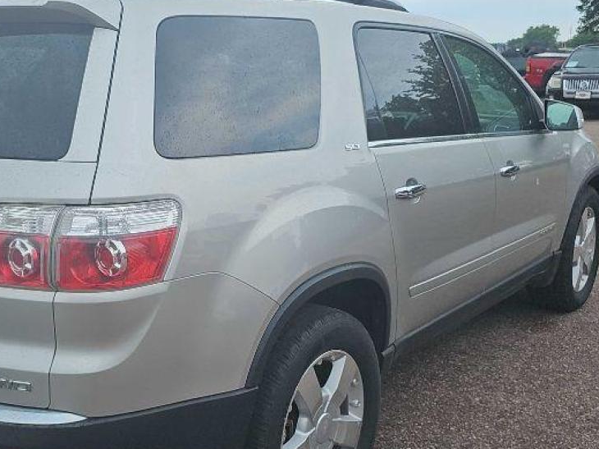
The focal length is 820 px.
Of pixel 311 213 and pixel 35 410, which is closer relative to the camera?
pixel 35 410

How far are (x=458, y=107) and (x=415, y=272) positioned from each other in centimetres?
88

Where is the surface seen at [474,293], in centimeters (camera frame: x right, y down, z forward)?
(79, 32, 386)

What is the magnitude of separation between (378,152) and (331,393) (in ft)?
2.89

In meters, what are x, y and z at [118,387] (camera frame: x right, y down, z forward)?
(-0.46, 0.41, 2.01)

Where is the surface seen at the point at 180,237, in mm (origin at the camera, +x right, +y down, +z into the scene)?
(-308, 34, 2091)

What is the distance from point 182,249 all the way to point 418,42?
1872mm

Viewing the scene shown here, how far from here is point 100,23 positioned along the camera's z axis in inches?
86.4

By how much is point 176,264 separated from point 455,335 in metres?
3.02

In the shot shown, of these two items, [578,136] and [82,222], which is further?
[578,136]

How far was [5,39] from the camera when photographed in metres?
2.29

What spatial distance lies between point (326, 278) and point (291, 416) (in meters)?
0.45

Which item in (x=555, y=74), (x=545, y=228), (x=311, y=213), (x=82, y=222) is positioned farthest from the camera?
(x=555, y=74)

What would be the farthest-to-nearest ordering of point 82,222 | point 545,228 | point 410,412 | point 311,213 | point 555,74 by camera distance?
1. point 555,74
2. point 545,228
3. point 410,412
4. point 311,213
5. point 82,222

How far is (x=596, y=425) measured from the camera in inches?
142

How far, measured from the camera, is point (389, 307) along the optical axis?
3.07 m

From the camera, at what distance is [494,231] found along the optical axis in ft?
12.9

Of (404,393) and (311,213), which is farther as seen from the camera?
(404,393)

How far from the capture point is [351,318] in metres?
2.72

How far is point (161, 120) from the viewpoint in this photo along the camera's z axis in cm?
220

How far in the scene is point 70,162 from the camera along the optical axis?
6.63ft

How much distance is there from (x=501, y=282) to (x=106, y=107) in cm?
260

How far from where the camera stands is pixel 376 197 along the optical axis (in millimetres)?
2911
